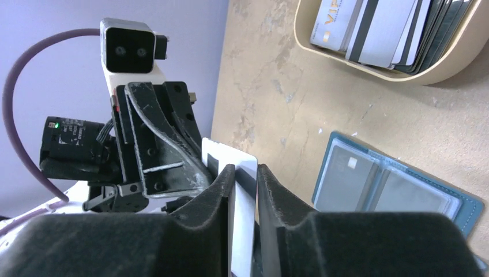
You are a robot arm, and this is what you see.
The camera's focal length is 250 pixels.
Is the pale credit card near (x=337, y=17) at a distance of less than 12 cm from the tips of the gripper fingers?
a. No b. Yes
a
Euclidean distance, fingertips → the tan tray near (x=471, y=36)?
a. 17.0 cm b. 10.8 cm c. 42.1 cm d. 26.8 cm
a
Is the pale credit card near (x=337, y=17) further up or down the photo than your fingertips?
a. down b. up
b
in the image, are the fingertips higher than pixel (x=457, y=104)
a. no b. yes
a
